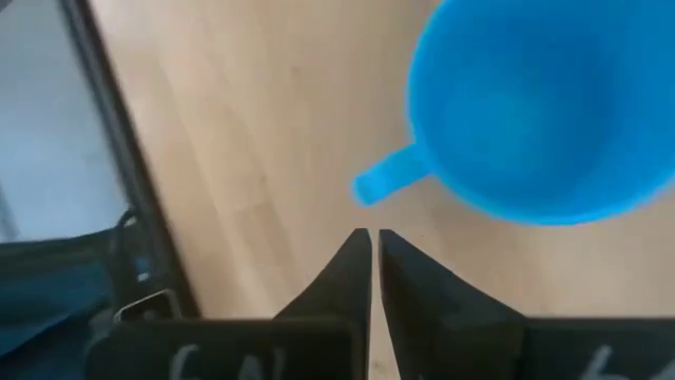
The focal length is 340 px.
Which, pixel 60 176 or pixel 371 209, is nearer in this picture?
pixel 371 209

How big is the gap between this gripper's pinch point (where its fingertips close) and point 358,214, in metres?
0.110

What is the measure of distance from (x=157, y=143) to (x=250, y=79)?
0.091 metres

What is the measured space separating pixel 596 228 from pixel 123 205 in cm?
31.8

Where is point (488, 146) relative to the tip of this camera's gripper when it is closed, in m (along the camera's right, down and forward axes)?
(0.070, -0.042, 0.073)

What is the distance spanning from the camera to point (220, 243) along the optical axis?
25.1cm

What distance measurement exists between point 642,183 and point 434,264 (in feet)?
0.257

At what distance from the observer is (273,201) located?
0.771 feet

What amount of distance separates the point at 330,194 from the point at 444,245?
7.6cm

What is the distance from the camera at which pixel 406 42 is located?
0.202 m

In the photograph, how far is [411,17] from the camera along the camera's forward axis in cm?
19.9

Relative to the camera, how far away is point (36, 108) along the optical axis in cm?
29.1

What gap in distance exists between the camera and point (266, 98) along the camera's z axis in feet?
0.755

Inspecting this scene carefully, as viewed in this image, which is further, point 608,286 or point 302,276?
point 302,276

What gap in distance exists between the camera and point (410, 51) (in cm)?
20.1

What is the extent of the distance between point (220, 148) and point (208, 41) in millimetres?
74

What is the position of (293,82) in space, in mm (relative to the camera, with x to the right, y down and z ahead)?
(-28, -69, 224)

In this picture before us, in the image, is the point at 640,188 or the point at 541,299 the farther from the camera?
the point at 541,299

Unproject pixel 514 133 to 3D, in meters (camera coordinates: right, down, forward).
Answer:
(0.092, -0.029, 0.178)

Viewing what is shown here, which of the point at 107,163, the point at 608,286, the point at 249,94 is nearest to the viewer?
the point at 608,286

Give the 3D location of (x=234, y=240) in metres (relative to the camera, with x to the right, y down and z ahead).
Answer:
(-0.073, 0.036, 0.247)

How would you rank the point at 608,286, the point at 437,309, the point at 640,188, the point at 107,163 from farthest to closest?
1. the point at 107,163
2. the point at 608,286
3. the point at 640,188
4. the point at 437,309

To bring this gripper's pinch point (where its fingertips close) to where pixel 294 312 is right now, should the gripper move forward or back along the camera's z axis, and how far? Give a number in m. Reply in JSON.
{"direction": "back", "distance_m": 0.049}

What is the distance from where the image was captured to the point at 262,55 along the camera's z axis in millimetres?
228

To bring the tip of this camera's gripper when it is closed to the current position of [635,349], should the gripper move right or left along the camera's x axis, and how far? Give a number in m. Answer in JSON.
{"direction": "right", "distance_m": 0.022}

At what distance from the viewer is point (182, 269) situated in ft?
0.864

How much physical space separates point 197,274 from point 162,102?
0.430 feet
